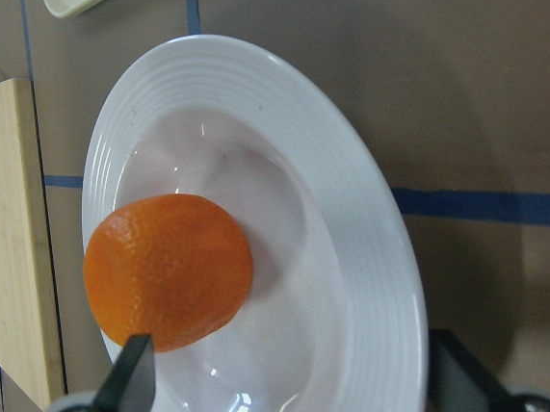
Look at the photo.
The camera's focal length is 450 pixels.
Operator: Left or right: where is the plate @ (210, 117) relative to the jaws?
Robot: Pretty sure it's left.
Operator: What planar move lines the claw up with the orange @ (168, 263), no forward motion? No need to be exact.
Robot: 5 centimetres left and 2 centimetres up, then it's aligned.
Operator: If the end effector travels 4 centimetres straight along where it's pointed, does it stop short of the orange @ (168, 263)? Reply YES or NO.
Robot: NO
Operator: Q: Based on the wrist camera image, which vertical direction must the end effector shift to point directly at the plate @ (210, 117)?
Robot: In the picture, up.
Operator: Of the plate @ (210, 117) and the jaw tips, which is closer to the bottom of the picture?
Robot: The jaw tips are nearer the bottom of the picture than the plate @ (210, 117).
